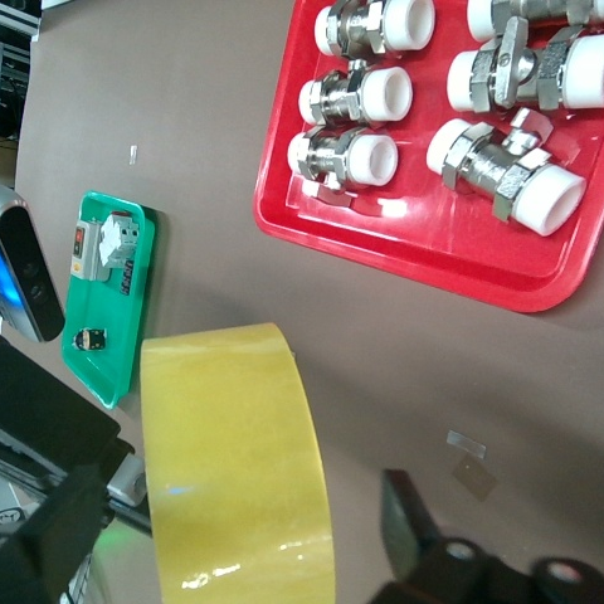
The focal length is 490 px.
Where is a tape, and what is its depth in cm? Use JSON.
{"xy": [232, 467], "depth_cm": 17.0}
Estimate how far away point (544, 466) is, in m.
0.334
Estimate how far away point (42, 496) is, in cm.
25.7
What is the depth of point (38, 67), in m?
1.201
